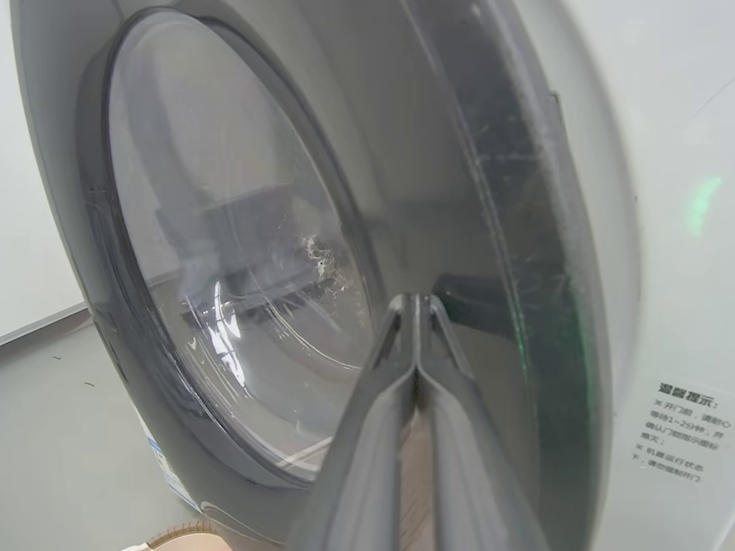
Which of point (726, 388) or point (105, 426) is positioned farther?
point (105, 426)

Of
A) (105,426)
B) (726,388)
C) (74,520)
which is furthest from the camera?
(105,426)

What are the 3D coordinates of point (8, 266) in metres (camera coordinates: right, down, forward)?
(-0.738, -0.018, 0.870)

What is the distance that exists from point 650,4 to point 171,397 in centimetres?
36.0

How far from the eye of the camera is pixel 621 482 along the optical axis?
184 millimetres

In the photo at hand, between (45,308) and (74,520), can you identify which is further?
(45,308)

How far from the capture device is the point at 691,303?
14.2 centimetres

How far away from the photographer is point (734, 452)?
0.150m

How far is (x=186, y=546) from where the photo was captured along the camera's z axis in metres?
0.407

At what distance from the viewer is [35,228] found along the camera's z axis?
0.900 m

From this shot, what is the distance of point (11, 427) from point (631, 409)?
975 millimetres

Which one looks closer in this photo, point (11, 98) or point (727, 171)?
point (727, 171)

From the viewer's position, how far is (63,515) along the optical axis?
574mm

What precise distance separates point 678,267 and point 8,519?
0.838m

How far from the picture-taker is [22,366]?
0.911 meters

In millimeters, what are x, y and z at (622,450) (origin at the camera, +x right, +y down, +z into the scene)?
(120, 82, 178)

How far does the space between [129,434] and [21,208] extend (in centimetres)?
53.0

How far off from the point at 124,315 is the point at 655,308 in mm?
341

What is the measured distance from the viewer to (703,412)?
5.98 inches

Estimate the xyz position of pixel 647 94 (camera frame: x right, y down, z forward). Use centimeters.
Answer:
(9.6, -6.3, 13.4)

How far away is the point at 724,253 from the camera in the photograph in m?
0.129

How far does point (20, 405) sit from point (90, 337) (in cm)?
24.0

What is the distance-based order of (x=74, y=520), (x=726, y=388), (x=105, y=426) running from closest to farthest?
1. (x=726, y=388)
2. (x=74, y=520)
3. (x=105, y=426)
